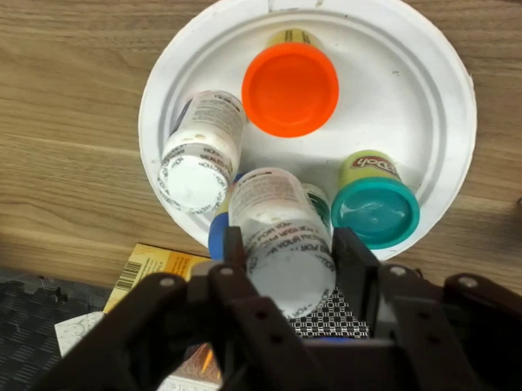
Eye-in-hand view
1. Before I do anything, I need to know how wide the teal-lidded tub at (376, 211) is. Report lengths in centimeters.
5 cm
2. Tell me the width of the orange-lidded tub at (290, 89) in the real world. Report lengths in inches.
2 in
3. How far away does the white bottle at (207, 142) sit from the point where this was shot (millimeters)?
218 mm
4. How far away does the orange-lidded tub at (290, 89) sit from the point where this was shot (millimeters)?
210 mm
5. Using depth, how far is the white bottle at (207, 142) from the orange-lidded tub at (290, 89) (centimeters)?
5 cm
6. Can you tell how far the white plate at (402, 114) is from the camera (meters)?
0.26 m
